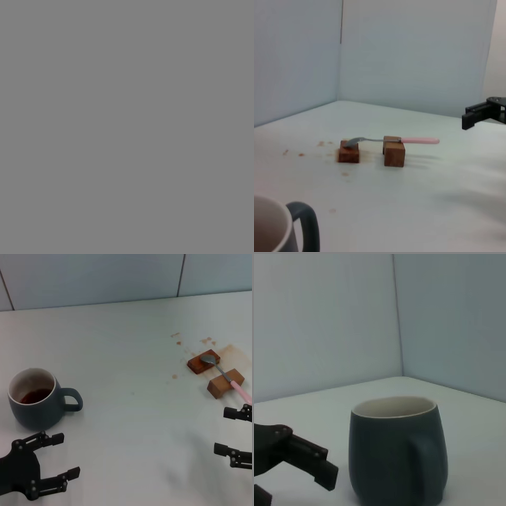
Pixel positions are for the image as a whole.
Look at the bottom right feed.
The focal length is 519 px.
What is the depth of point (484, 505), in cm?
45.9
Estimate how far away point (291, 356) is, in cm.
92.8
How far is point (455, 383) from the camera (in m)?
0.885
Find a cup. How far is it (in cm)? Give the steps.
Position in the image: (396, 452)
Edge pixels: (348, 454), (446, 454)
Span in the image = 446 - 348 = 98 px
Real span ≈ 8.7 cm
Depth = focal length * real span / span in the image = 519 * 8.7 / 98 = 46.1 cm
